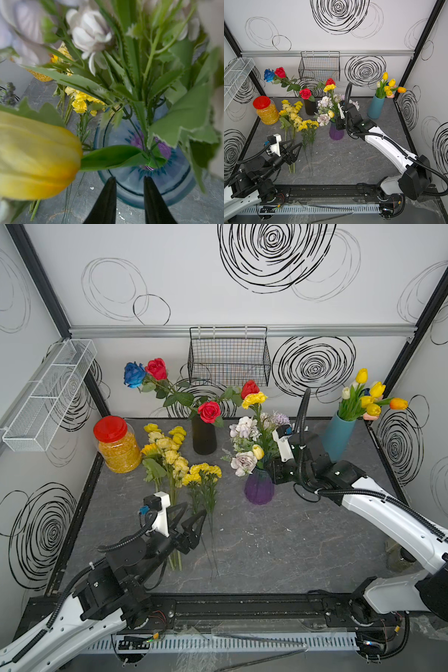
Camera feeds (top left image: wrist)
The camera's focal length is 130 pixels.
Q1. What is the distance between the camera and the yellow tulip at [18, 155] in centimetres? Round it.
A1. 5

Q2. Does the camera see the spot at [112, 180] from a shorter distance than the spot at [205, 213]?
A2. Yes.

Q3. Report the depth value at the spot at [83, 115]. I need it in centimetres. Round it.
A3. 42

Q4. Checking: how far is the spot at [93, 215] from my camera right now in centimetres? Round it.
A4. 6

Q5. How far is the spot at [68, 26] from where the picture was taken in centimetres? Round it.
A5. 7

Q6. Need depth of the spot at [39, 12] from the camera. I need it in centimetres. Round it.
A6. 7

